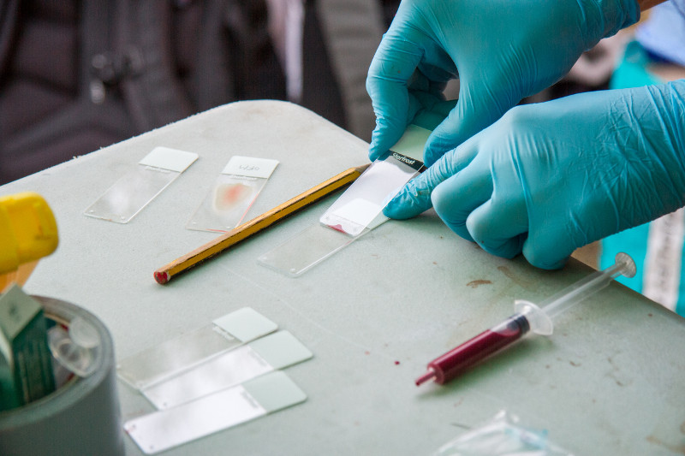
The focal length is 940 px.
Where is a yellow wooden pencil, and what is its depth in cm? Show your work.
Pixel: (257, 225)
Edge pixels: (156, 278), (370, 163)
Apparent span = √((370 - 156)² + (278 - 163)²) = 243 px
Physical span ≈ 12.4 cm
Depth = focal length · physical span / apparent span = 940 · 12.4 / 243 = 48.0 cm
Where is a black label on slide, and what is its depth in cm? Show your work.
Pixel: (402, 159)
Edge pixels: (383, 154), (422, 165)
Apparent span = √((422 - 383)² + (165 - 154)²) = 41 px
Physical span ≈ 2.3 cm
Depth = focal length · physical span / apparent span = 940 · 2.3 / 41 = 52.7 cm
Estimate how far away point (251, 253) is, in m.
0.470
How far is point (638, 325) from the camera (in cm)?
42.2
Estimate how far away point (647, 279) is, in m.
0.627
